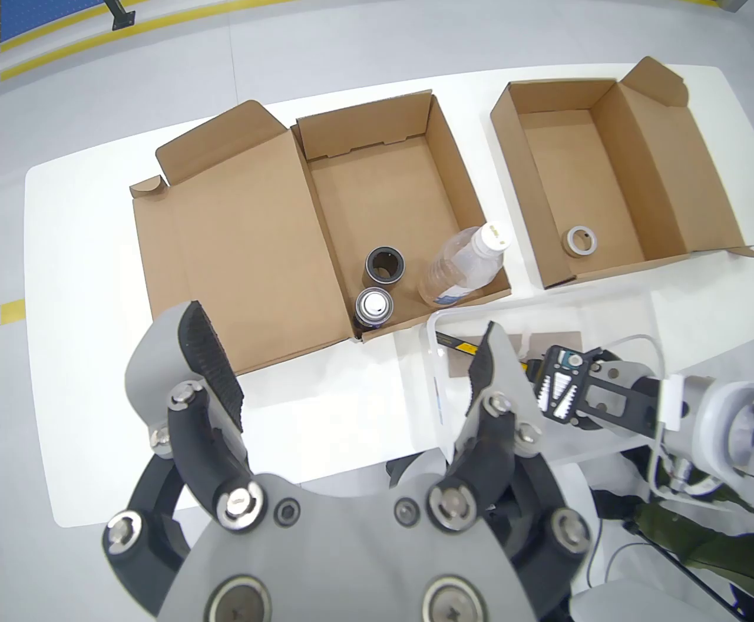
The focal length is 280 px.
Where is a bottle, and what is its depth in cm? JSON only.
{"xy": [469, 260], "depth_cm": 27.7}
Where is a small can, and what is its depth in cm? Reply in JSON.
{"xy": [373, 311], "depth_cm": 32.0}
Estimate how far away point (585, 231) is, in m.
0.438
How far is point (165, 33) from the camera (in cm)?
141.8
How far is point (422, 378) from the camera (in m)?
0.413
